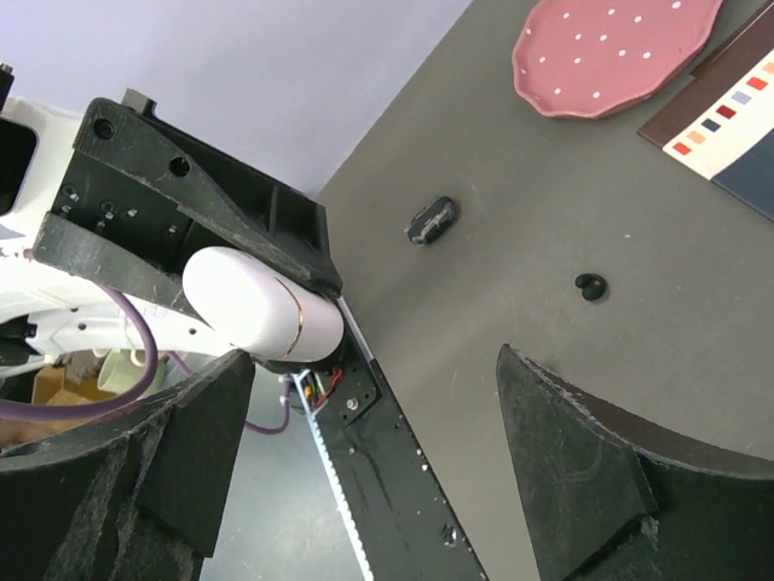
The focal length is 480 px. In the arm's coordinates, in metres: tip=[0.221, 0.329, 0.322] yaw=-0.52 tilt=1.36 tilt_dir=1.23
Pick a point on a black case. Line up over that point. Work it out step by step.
Black case: at (432, 219)
Where the gripper would land: (626, 445)
Offset right in the image ≈ -0.153 m
Offset up in the image ≈ 0.255 m
Image right, in the arm's axes = (cos(yaw), sin(yaw)) = (cos(-0.52), sin(-0.52)) = (0.868, -0.497)
Image up, in the arm's axes = (-sin(yaw), cos(yaw)) = (0.497, 0.868)
Move = offset right × image right + offset up × image up = -0.153 × (0.868, -0.497) + 0.255 × (0.497, 0.868) = (-0.006, 0.297) m
Goal = tip + move = (0.221, 0.329) + (-0.006, 0.297) = (0.215, 0.626) m
Length of the move = √((-0.006)² + 0.297²) = 0.297 m
Lined up already (within 0.02 m)? 0.297 ≥ 0.02, so no
